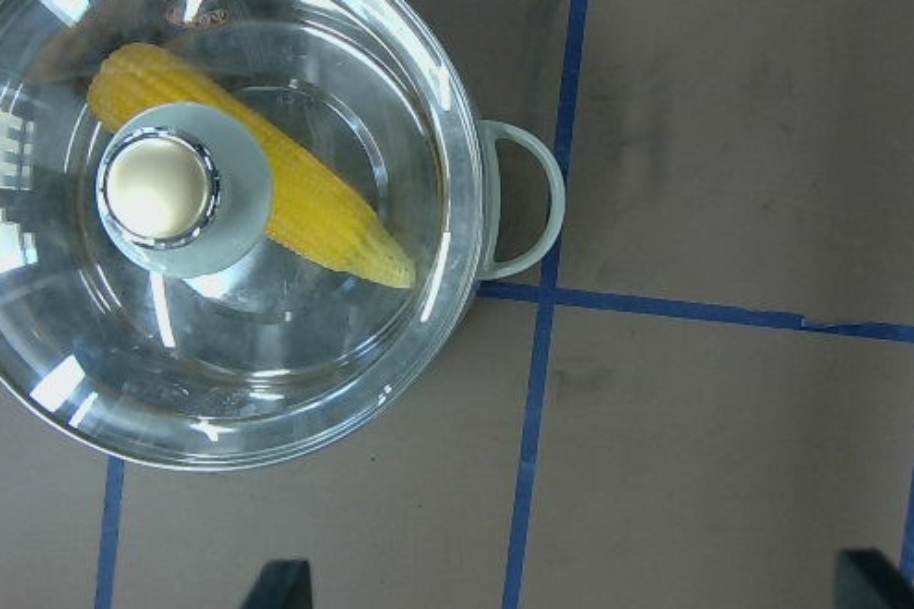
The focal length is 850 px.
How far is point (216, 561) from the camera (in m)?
0.510
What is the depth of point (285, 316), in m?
0.453
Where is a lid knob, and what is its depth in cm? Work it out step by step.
Location: (159, 192)
Opposite edges: (120, 145), (202, 227)
Size in pixels = sqrt((202 - 120)^2 + (227 - 145)^2) = 116 px
Actual size ≈ 4.1 cm
Distance = focal length * actual size / size in pixels = 850 * 4.1 / 116 = 30.0 cm
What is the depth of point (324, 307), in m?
0.451
